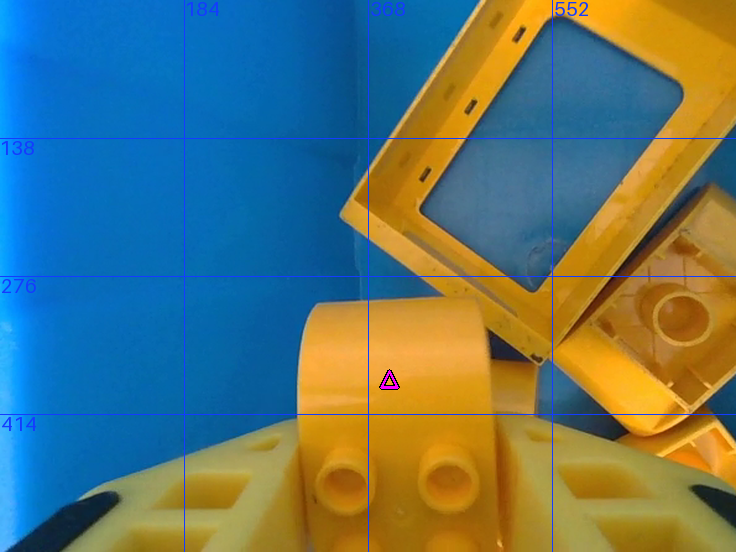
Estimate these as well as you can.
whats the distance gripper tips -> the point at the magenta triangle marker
2.4 cm
